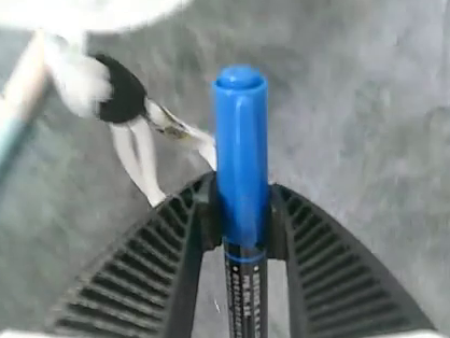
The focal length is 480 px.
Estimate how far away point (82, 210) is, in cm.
22.7
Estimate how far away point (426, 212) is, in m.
0.220
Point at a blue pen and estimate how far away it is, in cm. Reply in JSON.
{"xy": [242, 277], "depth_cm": 12.8}
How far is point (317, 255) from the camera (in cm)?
10.3
